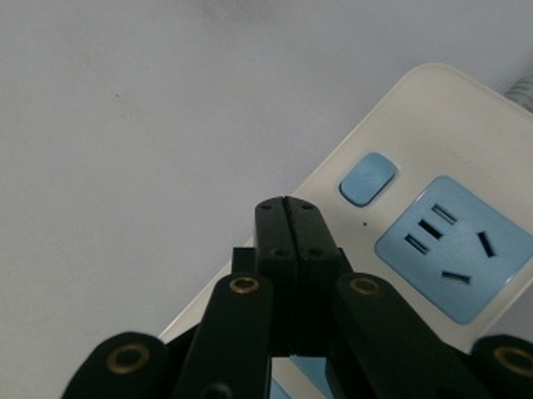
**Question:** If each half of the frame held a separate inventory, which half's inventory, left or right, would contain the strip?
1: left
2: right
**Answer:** 2

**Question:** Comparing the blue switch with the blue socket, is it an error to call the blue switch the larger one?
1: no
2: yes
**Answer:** 2

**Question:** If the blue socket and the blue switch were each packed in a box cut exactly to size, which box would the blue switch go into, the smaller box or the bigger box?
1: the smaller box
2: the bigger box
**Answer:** 1

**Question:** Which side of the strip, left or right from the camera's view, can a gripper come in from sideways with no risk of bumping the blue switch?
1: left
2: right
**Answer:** 2

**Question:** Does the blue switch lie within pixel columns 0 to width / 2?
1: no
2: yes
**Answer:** 1

